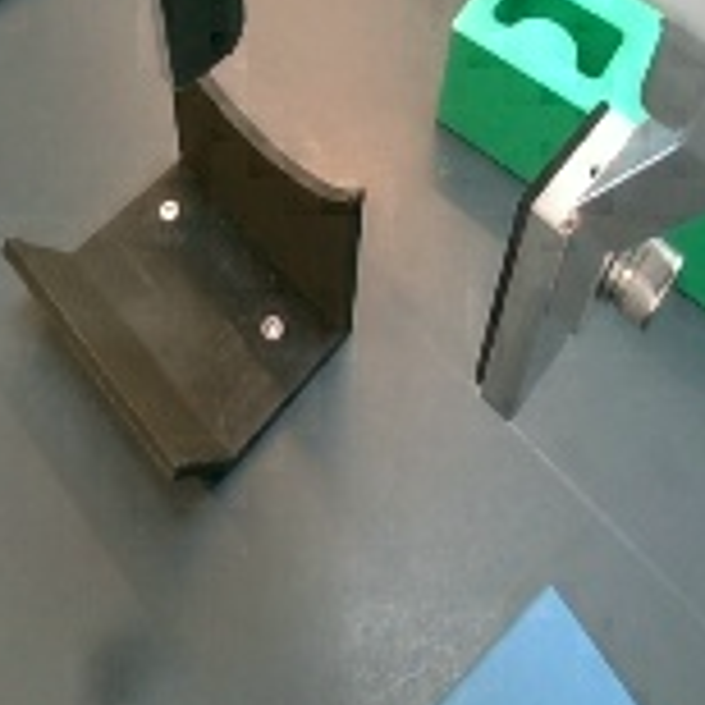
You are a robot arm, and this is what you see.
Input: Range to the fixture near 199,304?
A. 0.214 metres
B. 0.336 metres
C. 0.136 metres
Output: B
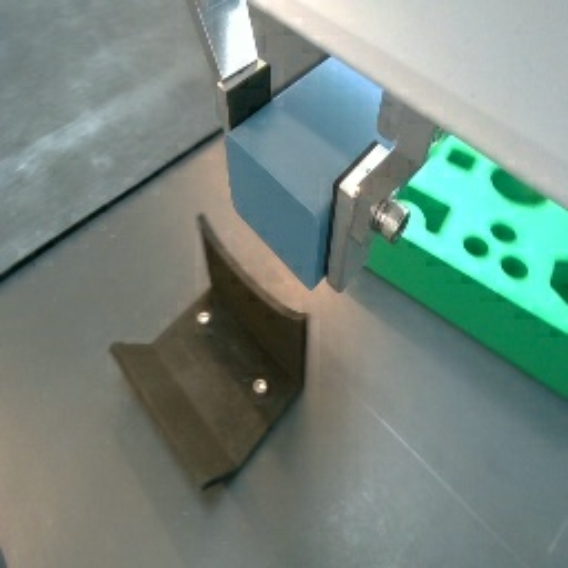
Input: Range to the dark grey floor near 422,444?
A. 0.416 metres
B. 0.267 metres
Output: B
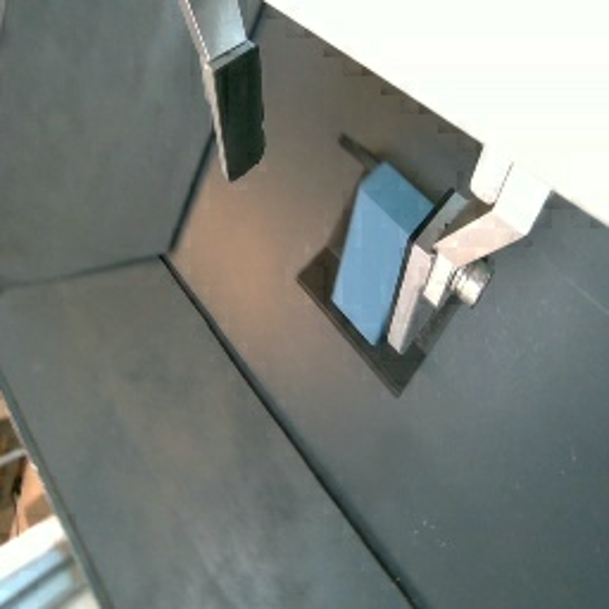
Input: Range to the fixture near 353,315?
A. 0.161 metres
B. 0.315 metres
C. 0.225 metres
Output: B
